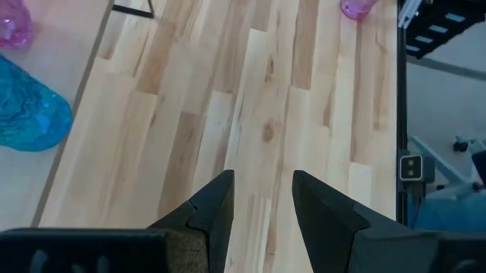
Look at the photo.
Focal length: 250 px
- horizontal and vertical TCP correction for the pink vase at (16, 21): left: 0.227m; up: 0.081m
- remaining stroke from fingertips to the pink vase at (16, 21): 0.158m
